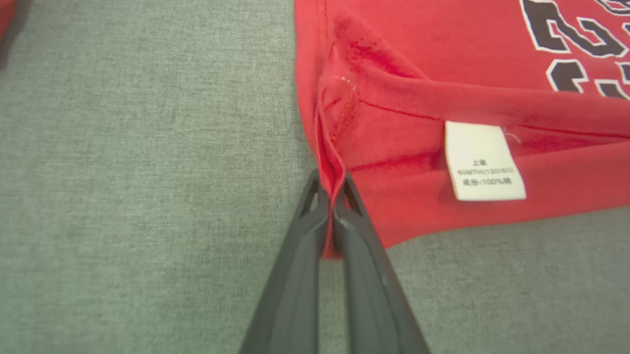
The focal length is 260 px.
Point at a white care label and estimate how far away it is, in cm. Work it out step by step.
Position in the image: (483, 159)
Opposite edges: (446, 161), (513, 161)
Apparent span = 513 − 446 = 67 px
Real span ≈ 2.8 cm
Depth = focal length × real span ÷ apparent span = 260 × 2.8 ÷ 67 = 10.9 cm
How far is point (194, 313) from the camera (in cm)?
9.3
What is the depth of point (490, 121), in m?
0.12
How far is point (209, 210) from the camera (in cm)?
10.4
